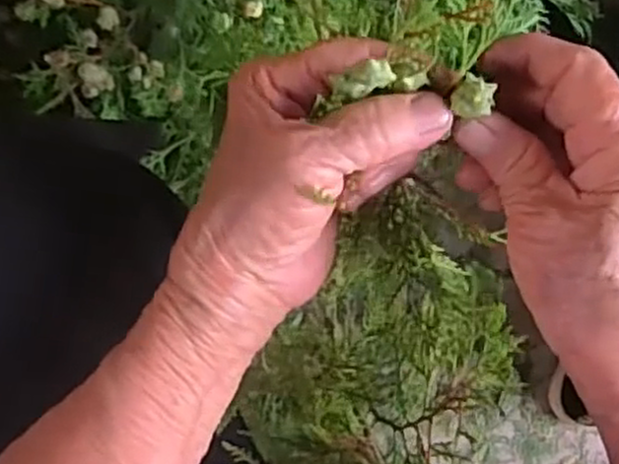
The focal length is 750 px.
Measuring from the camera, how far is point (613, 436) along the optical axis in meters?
0.253

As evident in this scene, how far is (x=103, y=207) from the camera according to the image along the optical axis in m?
0.377

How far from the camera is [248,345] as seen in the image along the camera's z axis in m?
0.292

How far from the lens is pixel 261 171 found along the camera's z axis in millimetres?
260

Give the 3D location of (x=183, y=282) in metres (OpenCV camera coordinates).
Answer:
(-0.041, 0.018, 0.275)

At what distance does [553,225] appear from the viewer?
0.803 ft

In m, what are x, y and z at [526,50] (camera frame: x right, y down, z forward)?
(0.078, -0.064, 0.261)

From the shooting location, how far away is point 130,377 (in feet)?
0.906

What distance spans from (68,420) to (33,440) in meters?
0.015

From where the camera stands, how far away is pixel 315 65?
0.904ft

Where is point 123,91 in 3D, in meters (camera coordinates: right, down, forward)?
(-0.144, -0.114, 0.669)

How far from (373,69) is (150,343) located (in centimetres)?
12.2

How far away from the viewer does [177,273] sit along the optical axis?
0.912ft

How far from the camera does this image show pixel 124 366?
0.908ft
